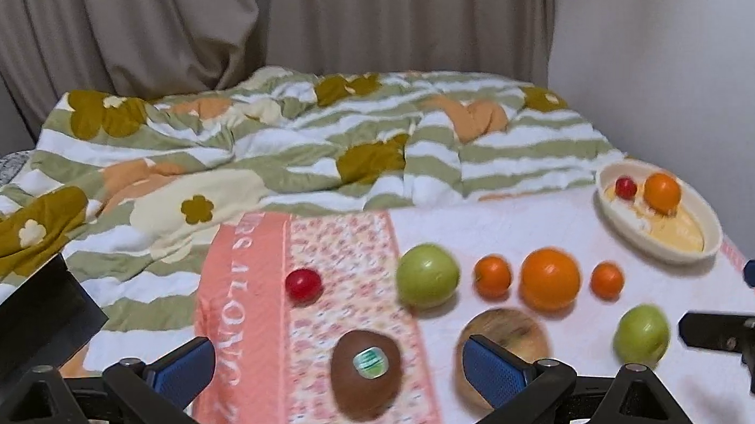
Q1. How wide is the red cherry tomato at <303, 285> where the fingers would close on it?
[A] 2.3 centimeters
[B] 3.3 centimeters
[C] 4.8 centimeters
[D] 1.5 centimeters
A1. [B] 3.3 centimeters

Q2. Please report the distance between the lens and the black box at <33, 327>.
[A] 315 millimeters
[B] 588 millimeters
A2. [B] 588 millimeters

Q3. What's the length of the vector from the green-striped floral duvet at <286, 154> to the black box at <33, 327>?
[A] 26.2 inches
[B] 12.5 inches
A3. [A] 26.2 inches

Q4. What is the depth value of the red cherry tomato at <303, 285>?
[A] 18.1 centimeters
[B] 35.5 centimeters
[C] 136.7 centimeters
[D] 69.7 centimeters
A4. [B] 35.5 centimeters

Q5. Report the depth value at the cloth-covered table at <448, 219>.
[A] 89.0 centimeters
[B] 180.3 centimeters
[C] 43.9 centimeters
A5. [C] 43.9 centimeters

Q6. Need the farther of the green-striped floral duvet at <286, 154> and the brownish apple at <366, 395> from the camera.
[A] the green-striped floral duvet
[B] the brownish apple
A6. [A] the green-striped floral duvet

